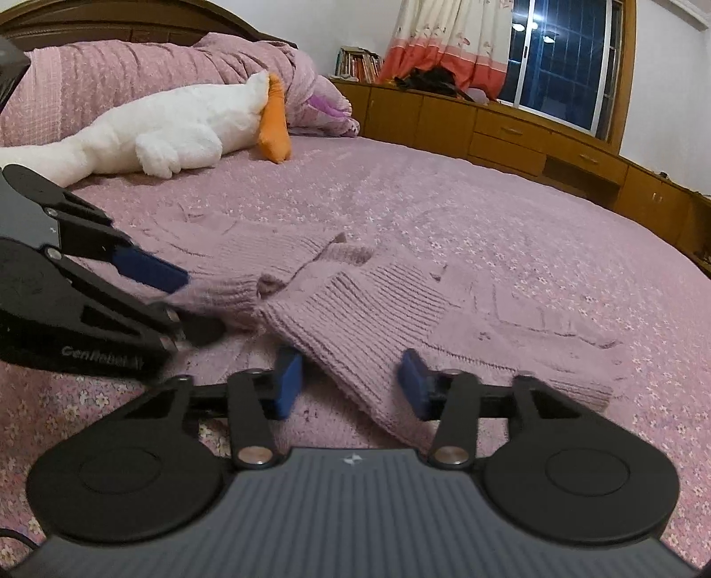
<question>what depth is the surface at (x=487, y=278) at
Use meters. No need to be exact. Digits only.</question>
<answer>0.32</answer>
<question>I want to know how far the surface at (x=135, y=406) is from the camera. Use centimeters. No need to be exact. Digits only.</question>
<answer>7</answer>
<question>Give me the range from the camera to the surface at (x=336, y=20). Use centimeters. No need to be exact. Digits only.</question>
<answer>208</answer>
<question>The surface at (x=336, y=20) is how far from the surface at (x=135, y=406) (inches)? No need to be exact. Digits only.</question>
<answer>115</answer>
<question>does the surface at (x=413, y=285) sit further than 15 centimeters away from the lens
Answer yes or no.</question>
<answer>Yes.</answer>
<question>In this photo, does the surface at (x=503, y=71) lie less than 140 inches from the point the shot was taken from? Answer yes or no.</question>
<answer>Yes.</answer>
